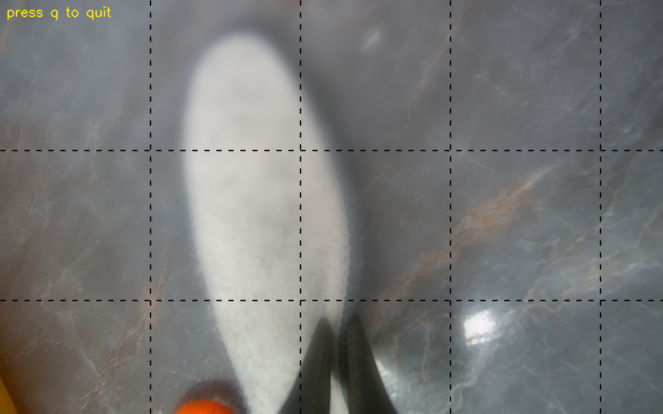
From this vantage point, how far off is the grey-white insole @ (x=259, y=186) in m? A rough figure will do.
0.10
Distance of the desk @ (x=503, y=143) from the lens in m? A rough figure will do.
0.08
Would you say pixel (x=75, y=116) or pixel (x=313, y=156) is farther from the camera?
pixel (x=75, y=116)
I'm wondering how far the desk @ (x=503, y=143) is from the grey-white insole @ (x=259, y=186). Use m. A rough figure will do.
0.09
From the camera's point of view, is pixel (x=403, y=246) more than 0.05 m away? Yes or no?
yes
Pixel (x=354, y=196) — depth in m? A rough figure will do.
0.09
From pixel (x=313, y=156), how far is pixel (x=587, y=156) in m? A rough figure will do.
0.09
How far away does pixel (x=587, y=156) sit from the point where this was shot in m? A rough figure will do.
0.08
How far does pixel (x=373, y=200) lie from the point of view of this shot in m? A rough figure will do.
0.09
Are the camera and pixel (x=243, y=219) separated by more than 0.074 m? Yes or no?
yes
